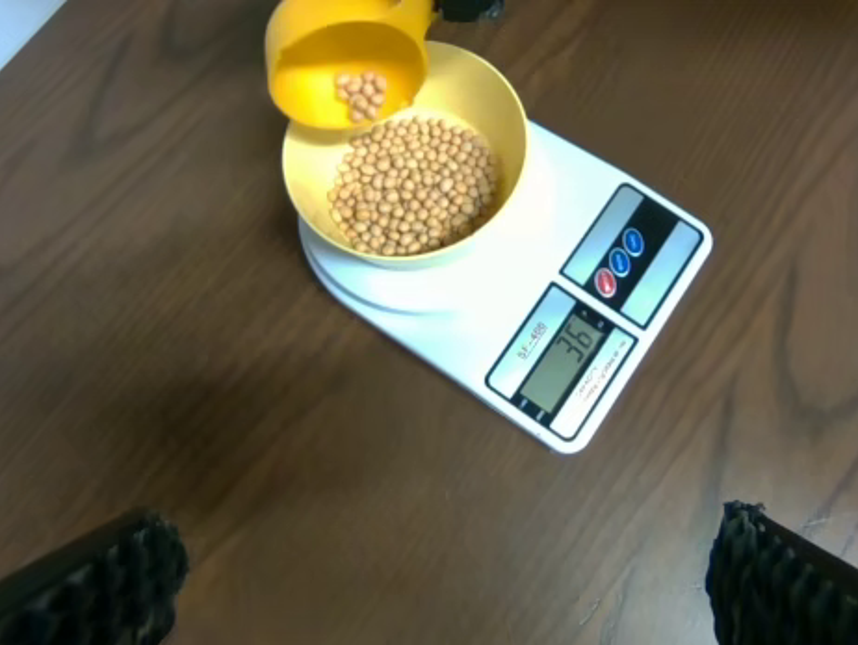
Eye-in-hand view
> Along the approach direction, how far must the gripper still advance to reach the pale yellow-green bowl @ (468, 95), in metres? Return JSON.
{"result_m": 0.269}
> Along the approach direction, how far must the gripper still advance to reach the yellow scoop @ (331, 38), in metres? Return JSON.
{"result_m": 0.195}
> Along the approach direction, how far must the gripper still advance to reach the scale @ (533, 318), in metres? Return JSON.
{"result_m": 0.222}
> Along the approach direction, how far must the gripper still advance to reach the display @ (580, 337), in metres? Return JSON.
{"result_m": 0.217}
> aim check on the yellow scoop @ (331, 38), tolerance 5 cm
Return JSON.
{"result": false}
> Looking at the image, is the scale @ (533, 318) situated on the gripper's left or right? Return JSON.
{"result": "right"}
